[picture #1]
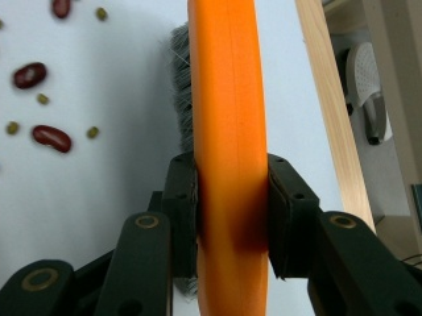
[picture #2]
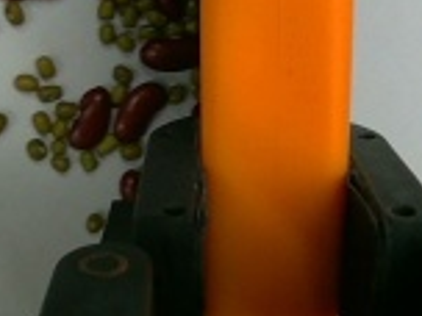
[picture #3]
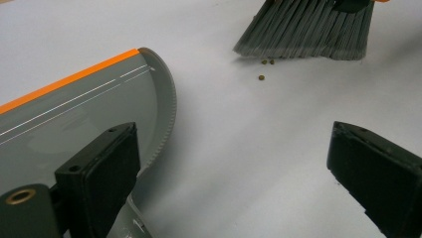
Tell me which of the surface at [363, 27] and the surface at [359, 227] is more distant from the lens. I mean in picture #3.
The surface at [363, 27].
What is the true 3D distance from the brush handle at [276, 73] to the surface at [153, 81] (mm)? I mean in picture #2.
Approx. 73 mm.
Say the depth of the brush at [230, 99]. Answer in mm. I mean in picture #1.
Approx. 83 mm.
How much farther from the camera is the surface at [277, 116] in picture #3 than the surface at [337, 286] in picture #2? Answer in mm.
106 mm.
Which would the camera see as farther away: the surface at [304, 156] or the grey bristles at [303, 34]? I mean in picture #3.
The grey bristles at [303, 34].
